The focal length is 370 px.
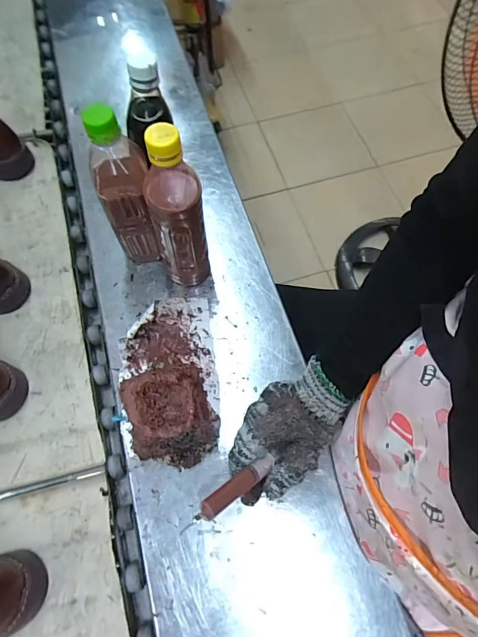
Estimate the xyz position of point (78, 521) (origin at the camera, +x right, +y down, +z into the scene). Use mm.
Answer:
(-179, 227, 418)

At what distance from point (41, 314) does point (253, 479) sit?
366mm

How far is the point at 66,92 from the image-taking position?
67.2 centimetres

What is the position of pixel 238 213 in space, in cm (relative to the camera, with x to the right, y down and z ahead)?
(0.0, -15.2, 54.4)

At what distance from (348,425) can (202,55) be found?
1.185 m

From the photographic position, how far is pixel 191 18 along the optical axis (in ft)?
3.481

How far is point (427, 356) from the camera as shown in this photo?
30.3 centimetres

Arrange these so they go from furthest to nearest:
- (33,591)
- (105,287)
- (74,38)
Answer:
(74,38) → (105,287) → (33,591)

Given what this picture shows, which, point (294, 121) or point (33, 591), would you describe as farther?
point (294, 121)

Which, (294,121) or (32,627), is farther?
(294,121)

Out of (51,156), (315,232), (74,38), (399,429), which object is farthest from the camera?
(315,232)

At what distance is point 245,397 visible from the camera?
44.5 centimetres

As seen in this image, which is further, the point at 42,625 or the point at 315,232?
the point at 315,232

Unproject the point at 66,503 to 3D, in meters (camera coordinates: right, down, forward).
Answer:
(-0.197, 0.212, 0.428)

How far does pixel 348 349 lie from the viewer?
581mm

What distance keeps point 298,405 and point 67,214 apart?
0.460m

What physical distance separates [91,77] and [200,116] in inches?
8.87

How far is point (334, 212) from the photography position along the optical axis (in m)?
1.481

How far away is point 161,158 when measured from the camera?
12.71 inches

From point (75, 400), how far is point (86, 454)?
68mm

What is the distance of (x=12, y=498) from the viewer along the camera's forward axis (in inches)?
16.93

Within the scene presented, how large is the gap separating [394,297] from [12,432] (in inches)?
21.03

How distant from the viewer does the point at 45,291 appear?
20.99 inches
